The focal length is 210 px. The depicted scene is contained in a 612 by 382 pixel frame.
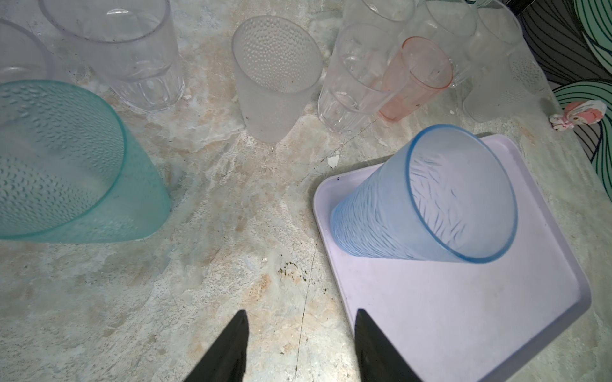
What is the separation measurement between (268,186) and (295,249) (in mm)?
73

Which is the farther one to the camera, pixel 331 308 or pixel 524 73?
pixel 524 73

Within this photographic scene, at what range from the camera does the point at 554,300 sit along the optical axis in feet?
1.013

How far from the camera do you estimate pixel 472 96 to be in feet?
1.172

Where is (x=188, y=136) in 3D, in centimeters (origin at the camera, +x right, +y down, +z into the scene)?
(-12.8, -6.3, 24.3)

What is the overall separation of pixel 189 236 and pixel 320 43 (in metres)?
0.318

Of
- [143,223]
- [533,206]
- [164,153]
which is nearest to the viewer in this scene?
[143,223]

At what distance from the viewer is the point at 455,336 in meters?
0.256

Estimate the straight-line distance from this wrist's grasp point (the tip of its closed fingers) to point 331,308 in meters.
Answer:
0.154

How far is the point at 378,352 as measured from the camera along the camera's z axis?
0.069m

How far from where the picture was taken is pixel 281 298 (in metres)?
0.222

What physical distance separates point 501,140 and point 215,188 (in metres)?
0.464

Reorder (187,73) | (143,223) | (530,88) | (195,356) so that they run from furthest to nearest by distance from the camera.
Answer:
(530,88)
(187,73)
(195,356)
(143,223)

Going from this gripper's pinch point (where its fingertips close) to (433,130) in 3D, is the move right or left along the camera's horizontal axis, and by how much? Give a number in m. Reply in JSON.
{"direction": "right", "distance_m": 0.084}

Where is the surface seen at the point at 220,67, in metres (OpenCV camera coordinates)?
(-0.105, -0.155, 0.276)

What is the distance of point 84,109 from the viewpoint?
129 millimetres

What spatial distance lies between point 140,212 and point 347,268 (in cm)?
20.2

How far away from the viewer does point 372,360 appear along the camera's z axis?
2.85 inches

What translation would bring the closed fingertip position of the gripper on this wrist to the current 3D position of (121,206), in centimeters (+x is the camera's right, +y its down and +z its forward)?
(-10.2, -4.5, 2.9)

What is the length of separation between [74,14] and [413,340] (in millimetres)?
430

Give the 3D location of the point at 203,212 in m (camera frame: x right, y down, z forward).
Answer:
(-0.102, 0.016, 0.225)

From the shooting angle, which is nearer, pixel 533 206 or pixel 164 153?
pixel 164 153

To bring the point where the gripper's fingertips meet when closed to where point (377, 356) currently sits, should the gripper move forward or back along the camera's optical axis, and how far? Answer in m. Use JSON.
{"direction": "back", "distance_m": 0.026}

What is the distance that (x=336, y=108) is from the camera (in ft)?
0.822

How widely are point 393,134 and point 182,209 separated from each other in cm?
29.5

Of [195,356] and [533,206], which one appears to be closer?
[195,356]

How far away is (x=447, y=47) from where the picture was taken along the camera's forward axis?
0.283m
